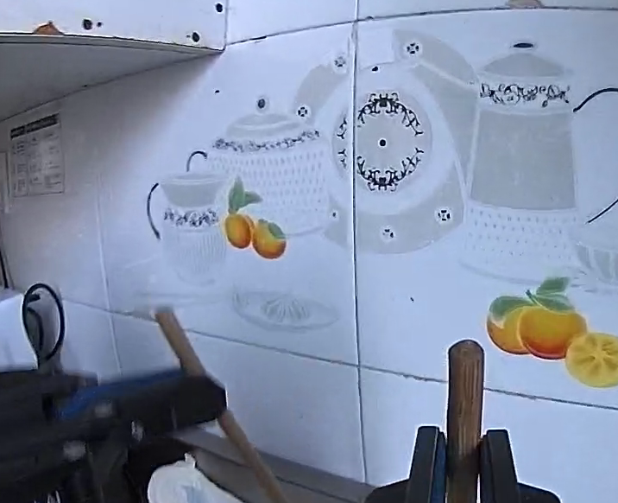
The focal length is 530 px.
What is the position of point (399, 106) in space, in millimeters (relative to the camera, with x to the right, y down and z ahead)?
(56, -96, 338)

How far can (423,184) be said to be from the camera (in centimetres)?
33.8

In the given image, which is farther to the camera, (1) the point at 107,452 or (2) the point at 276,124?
(2) the point at 276,124

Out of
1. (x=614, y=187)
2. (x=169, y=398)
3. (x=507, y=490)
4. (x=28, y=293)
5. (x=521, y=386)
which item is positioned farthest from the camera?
(x=28, y=293)

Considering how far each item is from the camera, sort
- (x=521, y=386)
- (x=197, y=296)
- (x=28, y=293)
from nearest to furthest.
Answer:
(x=521, y=386), (x=197, y=296), (x=28, y=293)

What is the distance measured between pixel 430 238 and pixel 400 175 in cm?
4.7

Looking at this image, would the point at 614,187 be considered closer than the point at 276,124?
Yes

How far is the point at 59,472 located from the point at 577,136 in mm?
297

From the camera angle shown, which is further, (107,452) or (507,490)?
(107,452)

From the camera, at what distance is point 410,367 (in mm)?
368

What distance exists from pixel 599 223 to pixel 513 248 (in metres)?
0.056

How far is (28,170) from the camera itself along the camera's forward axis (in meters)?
0.657

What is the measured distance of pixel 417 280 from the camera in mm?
353

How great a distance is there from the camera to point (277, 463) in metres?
0.456

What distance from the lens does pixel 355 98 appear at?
0.356m

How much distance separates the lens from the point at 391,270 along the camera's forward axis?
363mm

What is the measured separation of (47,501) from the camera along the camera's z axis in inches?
4.30

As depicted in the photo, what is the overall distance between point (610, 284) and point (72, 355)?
64.9cm

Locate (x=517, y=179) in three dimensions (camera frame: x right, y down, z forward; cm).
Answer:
(12.4, -4.5, 30.1)

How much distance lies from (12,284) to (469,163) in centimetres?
73.1

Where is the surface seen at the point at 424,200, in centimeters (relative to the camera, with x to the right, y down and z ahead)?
(7.4, -3.3, 33.9)

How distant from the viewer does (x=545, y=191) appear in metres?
0.292

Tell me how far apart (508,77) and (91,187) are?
17.87 inches
